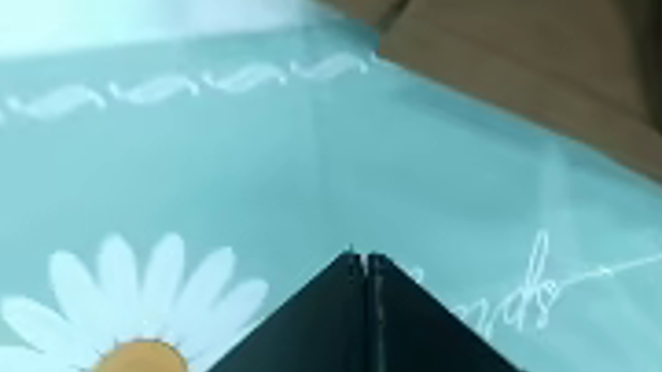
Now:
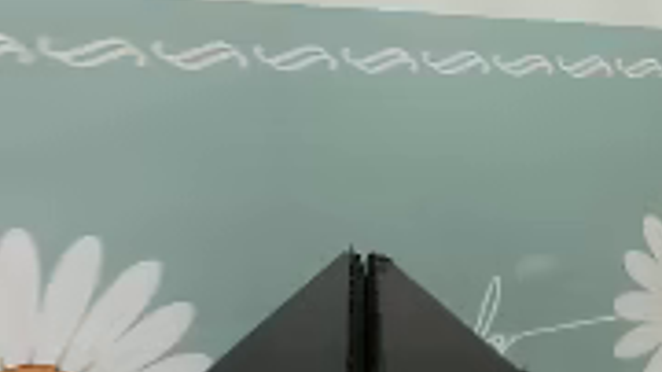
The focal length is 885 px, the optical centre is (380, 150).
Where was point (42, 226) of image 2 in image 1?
[134, 232]
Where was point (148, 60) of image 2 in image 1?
[201, 89]
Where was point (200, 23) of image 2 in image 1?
[242, 50]
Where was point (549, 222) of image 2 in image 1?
[589, 177]
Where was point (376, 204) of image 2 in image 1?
[418, 180]
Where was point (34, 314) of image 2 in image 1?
[137, 301]
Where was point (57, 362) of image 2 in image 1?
[158, 336]
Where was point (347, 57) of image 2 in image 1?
[375, 59]
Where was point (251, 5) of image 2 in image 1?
[284, 27]
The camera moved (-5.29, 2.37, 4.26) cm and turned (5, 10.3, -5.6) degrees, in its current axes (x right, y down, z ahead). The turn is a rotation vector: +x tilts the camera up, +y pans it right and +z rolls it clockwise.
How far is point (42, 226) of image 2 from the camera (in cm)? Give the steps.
Match in image 1: (134, 232)
Lens distortion: small
With the camera's turn undone = (134, 232) rotated by (-5, -10.3, 5.6) degrees = (-64, 285)
Disparity in x = -64 - 42 = -106 px
Pixels from centre = -64 - 380 = -444 px
Depth = (focal length × move right - pixels from centre × move ahead) / disparity = (885 × (-5.29) - (-444) × 4.26) / (-106) = (-4681.65 - (-1891.44)) / (-106) = -2790.21 / (-106) = 26.3 cm
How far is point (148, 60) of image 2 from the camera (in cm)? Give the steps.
Match in image 1: (201, 89)
Lens distortion: small
With the camera's turn undone = (201, 89) rotated by (-5, -10.3, 5.6) degrees = (32, 139)
Disparity in x = 32 - 148 = -116 px
Pixels from centre = 32 - 380 = -348 px
Depth = (focal length × move right - pixels from centre × move ahead) / disparity = (885 × (-5.29) - (-348) × 4.26) / (-116) = (-4681.65 - (-1482.48)) / (-116) = -3199.17 / (-116) = 27.6 cm
